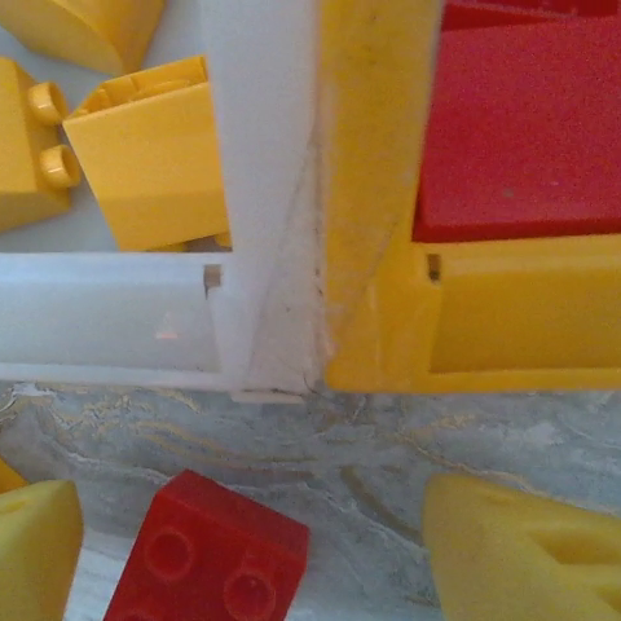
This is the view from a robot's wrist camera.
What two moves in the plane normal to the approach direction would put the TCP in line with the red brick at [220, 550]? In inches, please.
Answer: Left by 0.2 inches; down by 0.2 inches
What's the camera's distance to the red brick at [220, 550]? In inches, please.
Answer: Roughly 3.6 inches
